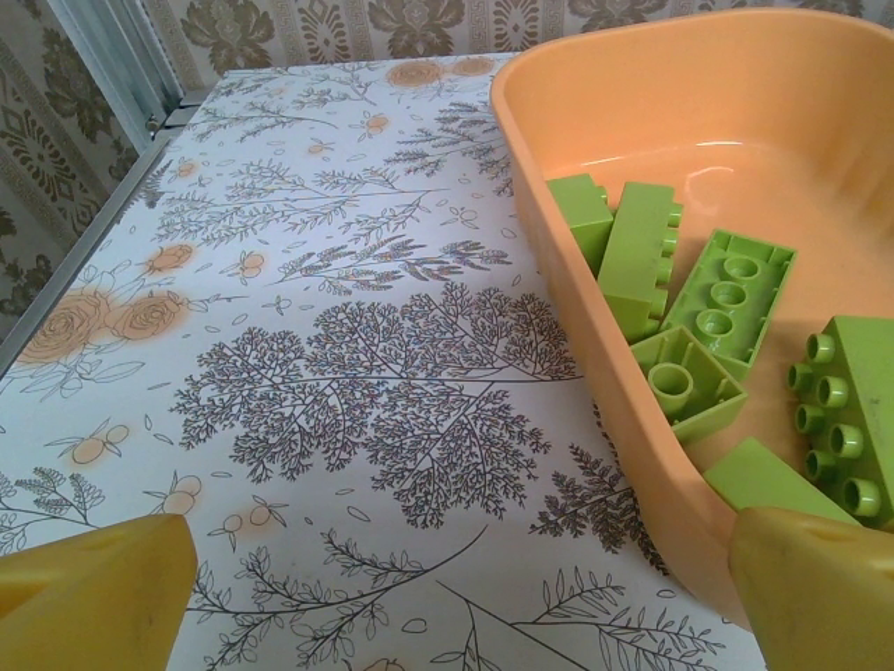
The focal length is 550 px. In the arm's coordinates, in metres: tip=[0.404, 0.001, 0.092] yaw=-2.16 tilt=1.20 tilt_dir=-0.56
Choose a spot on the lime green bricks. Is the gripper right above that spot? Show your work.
Lime green bricks: pixel (713, 294)
Where the gripper would land: (484, 645)
Gap right in the picture ≈ 0.090 m
Gap up in the picture ≈ 0.107 m
Picture right, in the arm's axes = (cos(yaw), sin(yaw)) = (cos(-2.16), sin(-2.16)) = (-0.556, -0.831)
Picture up, in the arm's axes = (-sin(yaw), cos(yaw)) = (0.831, -0.556)
Move = gap right × picture right + gap up × picture up = 0.090 × (-0.556, -0.831) + 0.107 × (0.831, -0.556) = (0.039, -0.134) m
New position = tip + move = (0.404, 0.001) + (0.039, -0.134) = (0.443, -0.133) m
Distance to move = √(0.039² + (-0.134)²) = 0.140 m
Lined up (within 0.02 m)? 0.140 ≥ 0.02, so no
